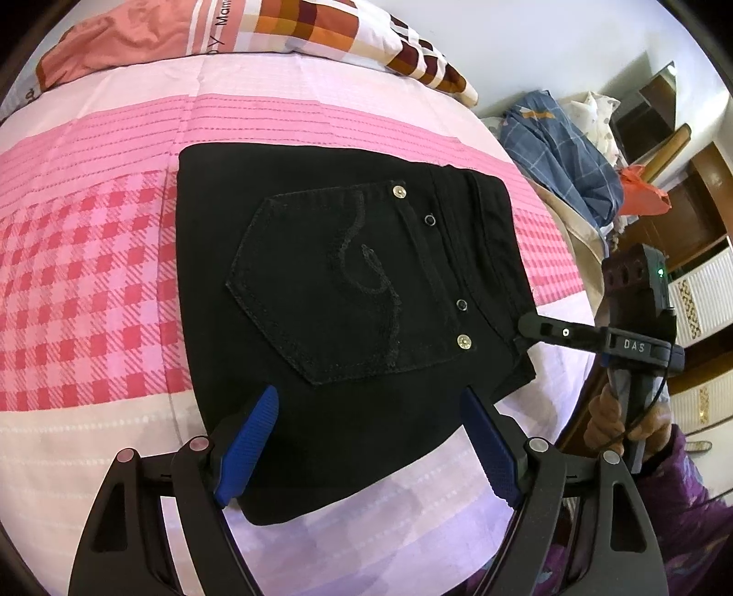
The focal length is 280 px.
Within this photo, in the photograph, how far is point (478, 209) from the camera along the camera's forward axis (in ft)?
0.71

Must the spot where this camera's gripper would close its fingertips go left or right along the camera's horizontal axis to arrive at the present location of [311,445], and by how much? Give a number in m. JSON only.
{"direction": "left", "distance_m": 0.027}

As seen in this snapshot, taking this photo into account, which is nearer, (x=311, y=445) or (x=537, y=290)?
(x=311, y=445)

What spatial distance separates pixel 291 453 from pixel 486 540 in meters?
0.18

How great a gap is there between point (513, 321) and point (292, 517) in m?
0.20

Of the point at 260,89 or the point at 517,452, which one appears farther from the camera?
the point at 260,89

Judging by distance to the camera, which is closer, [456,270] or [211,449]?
[211,449]

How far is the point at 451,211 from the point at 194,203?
17.4 centimetres

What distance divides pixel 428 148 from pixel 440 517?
40.4cm

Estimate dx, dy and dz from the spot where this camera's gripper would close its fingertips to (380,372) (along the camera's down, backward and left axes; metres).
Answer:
(-0.002, -0.017, -0.008)

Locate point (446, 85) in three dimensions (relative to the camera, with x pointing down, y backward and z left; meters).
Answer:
(-0.509, -0.469, -0.181)

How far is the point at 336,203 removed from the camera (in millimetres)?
166

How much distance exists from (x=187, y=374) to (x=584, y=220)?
33.78 inches

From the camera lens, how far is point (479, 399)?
3.57 inches

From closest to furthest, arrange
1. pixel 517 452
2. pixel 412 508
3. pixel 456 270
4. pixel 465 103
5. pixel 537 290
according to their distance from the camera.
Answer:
pixel 517 452 → pixel 412 508 → pixel 456 270 → pixel 537 290 → pixel 465 103

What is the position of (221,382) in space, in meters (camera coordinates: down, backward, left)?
(0.034, -0.118, 0.069)

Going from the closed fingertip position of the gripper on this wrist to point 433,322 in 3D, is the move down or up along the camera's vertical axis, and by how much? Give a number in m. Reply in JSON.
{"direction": "up", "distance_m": 0.028}

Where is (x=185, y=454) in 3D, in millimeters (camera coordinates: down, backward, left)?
(39, -59, 50)

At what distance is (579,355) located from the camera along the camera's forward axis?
13.86 inches

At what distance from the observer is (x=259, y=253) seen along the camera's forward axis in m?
0.14

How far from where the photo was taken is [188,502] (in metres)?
0.04

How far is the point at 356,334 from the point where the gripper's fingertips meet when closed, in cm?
3.0

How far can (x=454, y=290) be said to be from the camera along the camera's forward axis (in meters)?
0.18

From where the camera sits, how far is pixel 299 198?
0.519ft

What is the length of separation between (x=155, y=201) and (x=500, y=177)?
49.9 centimetres

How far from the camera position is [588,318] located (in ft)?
1.36

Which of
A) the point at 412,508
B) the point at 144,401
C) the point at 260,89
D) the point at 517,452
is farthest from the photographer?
the point at 260,89
